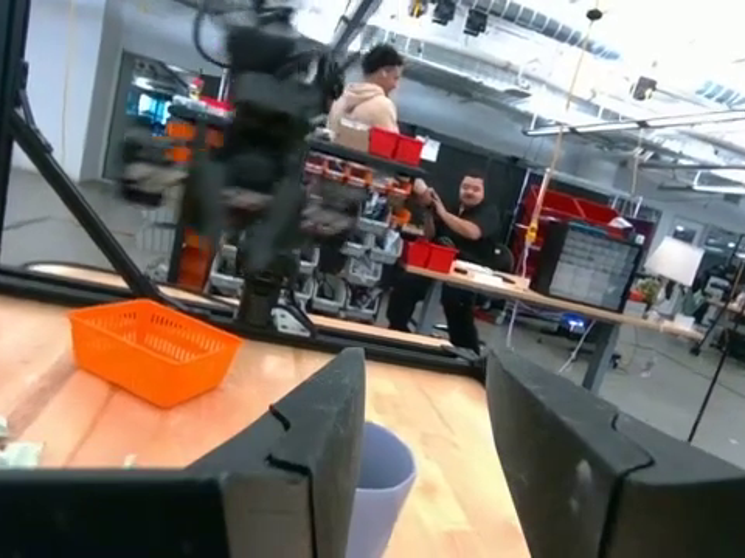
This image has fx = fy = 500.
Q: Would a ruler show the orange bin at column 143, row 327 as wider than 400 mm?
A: no
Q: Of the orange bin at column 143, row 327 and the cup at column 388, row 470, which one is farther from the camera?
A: Farther: the orange bin
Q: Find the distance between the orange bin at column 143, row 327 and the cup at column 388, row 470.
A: Straight line: 15.0 in.
